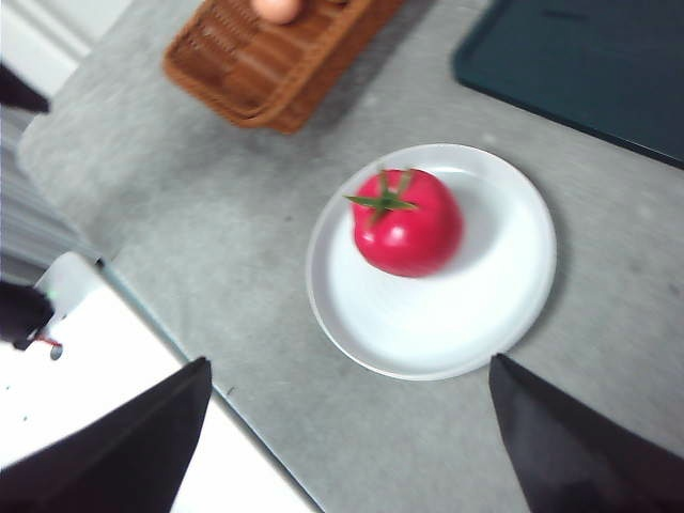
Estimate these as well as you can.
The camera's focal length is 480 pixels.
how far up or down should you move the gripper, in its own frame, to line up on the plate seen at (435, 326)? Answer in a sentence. Shift 4.0 in down.
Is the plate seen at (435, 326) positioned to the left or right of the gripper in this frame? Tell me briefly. My answer: right.
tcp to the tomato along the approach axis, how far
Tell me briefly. Estimated 7.8 in.
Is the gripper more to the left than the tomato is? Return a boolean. True
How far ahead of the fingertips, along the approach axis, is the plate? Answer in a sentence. The plate is 7.9 in ahead.
